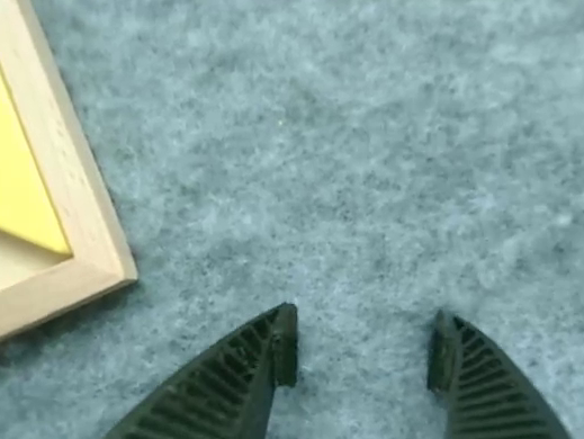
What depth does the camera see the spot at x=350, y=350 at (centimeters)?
12.1 cm, roughly.
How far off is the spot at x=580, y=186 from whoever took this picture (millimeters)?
The depth is 116 mm.
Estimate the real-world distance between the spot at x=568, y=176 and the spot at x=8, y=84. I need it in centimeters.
Around 13.5 cm.
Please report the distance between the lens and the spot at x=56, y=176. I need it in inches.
About 4.9 in.
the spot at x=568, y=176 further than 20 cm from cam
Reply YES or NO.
NO
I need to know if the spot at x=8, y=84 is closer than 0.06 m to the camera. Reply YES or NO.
NO
